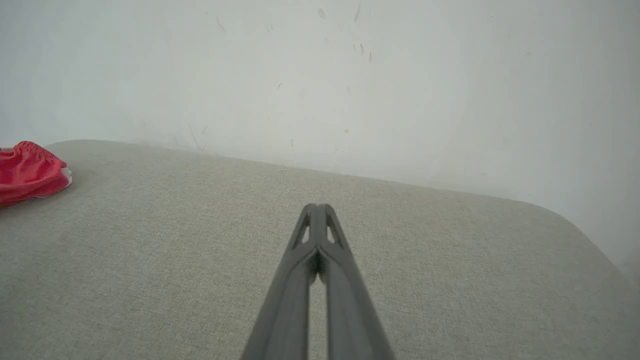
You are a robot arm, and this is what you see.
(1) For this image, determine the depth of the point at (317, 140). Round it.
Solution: The depth is 57 centimetres.
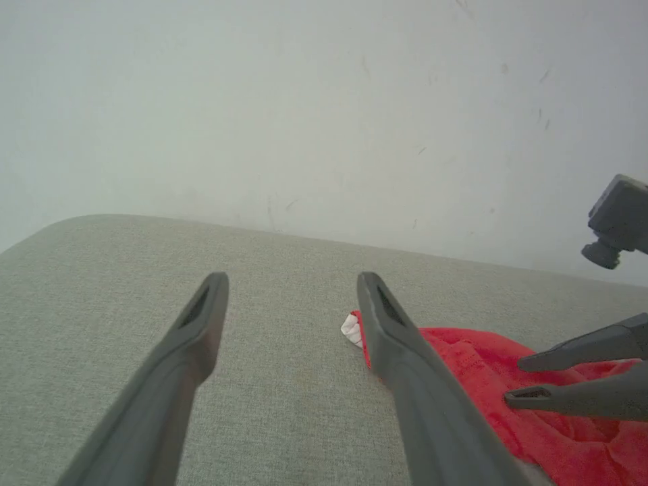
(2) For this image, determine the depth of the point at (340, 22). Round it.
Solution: The depth is 45 centimetres.
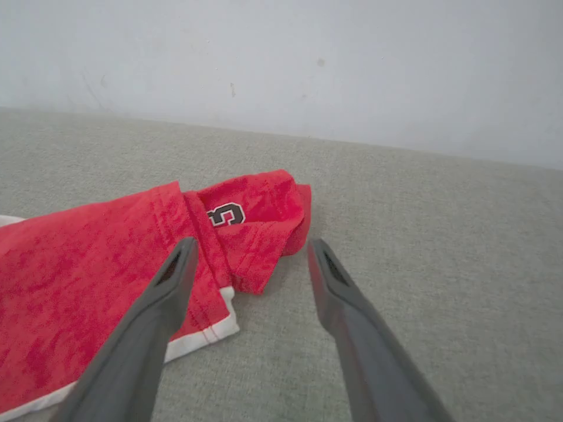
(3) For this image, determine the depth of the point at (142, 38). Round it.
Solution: The depth is 39 centimetres.
